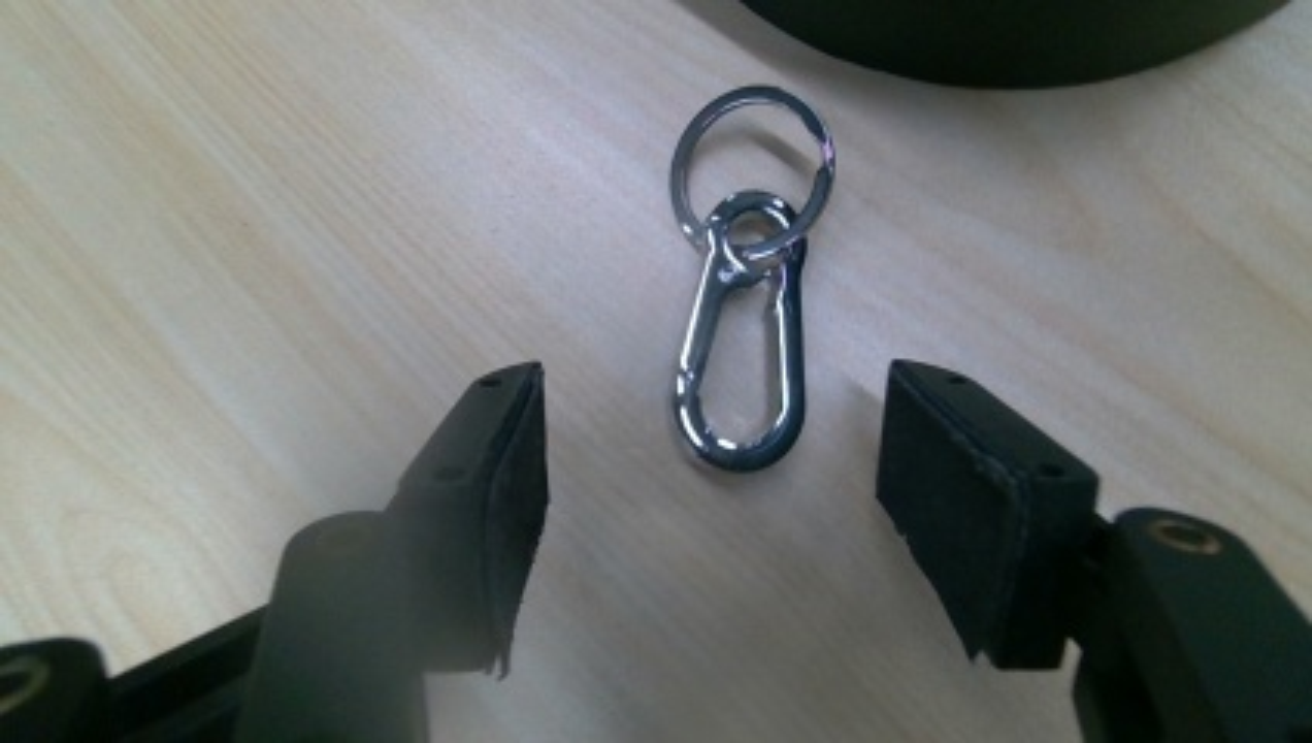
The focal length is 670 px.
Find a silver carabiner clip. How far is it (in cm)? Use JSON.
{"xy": [731, 273], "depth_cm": 12.1}
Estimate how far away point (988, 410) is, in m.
0.080
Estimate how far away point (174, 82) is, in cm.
14.3
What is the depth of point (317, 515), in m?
0.128
